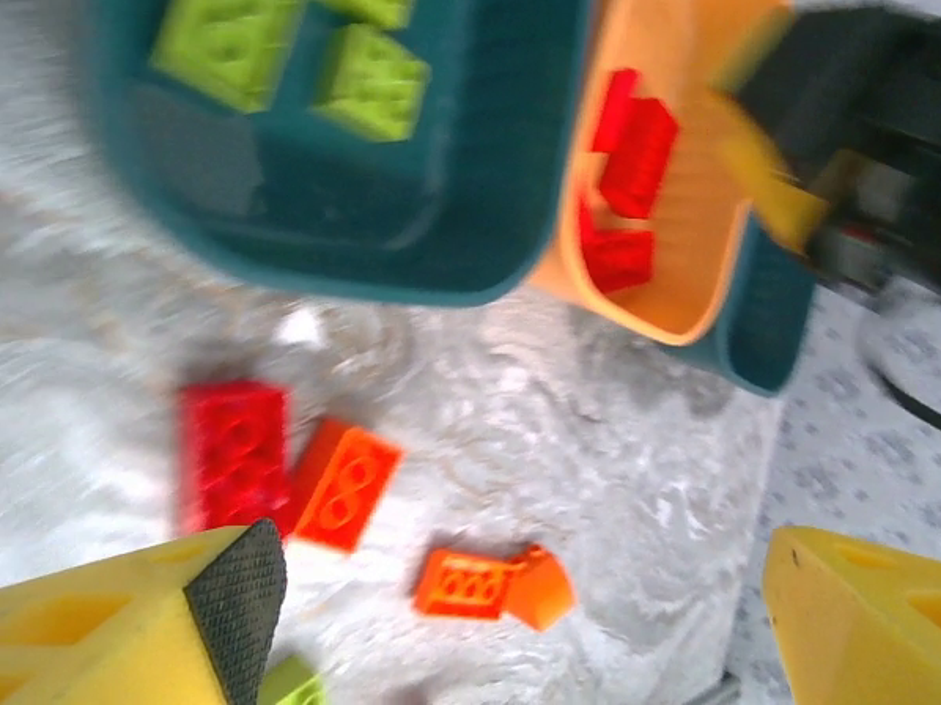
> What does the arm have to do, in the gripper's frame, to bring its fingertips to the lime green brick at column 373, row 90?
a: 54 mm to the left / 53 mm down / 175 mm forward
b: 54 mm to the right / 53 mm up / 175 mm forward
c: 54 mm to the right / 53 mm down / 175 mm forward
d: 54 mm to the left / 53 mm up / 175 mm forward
d
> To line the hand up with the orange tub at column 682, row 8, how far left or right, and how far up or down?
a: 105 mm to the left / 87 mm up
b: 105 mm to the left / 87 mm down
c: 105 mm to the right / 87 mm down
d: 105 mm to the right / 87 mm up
d
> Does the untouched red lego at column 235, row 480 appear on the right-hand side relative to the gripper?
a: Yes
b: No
b
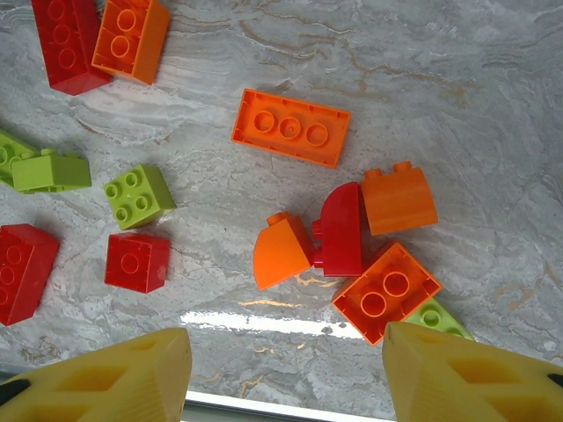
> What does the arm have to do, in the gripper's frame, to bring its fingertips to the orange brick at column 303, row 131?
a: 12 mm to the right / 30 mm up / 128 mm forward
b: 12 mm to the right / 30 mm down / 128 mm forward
a
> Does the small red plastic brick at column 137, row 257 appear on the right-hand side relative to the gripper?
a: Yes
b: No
b
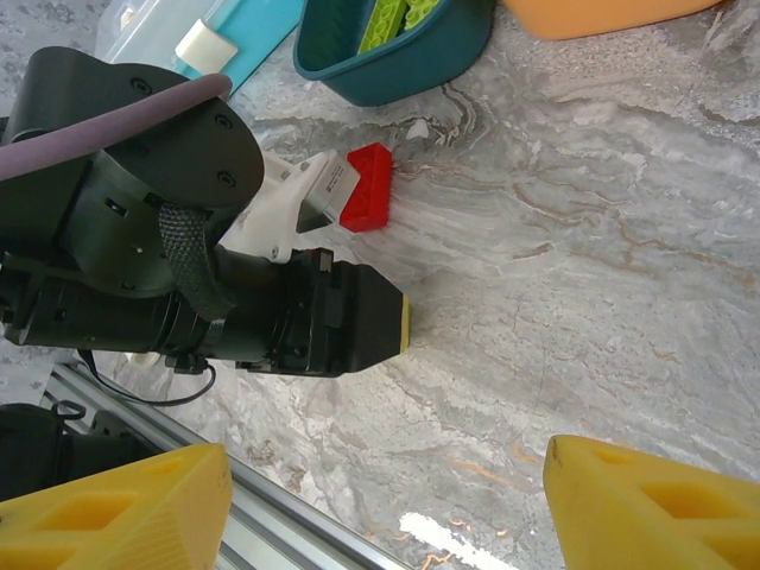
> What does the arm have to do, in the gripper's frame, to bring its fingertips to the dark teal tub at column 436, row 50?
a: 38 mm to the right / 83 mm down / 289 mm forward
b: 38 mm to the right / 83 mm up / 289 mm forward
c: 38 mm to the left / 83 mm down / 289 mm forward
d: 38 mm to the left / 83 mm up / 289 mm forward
b
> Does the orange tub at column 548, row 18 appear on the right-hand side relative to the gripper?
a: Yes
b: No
a
